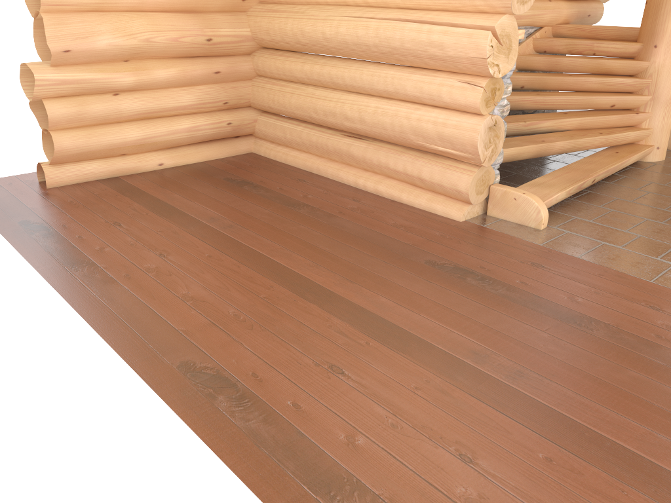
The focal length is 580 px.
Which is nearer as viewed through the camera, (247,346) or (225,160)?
(247,346)

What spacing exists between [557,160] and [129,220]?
4.82m

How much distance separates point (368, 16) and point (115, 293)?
3215mm

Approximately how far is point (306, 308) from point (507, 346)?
118cm

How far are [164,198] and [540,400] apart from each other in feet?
12.6

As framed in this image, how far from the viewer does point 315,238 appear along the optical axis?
178 inches

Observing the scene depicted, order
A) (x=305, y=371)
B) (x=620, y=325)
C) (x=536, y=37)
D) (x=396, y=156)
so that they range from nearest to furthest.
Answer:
(x=305, y=371) → (x=620, y=325) → (x=396, y=156) → (x=536, y=37)

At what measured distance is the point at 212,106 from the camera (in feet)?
21.1

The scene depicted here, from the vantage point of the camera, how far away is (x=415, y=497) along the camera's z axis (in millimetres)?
2196

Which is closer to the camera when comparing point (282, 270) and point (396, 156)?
point (282, 270)

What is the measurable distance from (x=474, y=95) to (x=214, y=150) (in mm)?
3231

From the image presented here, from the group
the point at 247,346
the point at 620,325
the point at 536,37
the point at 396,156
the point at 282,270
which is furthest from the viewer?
the point at 536,37

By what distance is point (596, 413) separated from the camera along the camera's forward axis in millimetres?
2661

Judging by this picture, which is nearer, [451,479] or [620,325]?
[451,479]

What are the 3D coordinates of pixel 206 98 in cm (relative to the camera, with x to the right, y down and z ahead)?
(-141, -167, 635)

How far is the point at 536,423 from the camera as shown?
259cm

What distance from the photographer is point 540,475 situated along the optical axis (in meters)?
2.31

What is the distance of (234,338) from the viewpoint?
3.19m

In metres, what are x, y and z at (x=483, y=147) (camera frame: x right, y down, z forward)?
(1.18, -0.83, 4.62)

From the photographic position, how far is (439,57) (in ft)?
15.3

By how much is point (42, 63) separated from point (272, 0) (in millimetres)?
2424

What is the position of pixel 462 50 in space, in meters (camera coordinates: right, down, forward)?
(0.98, -1.54, 4.45)

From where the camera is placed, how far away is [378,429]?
254cm
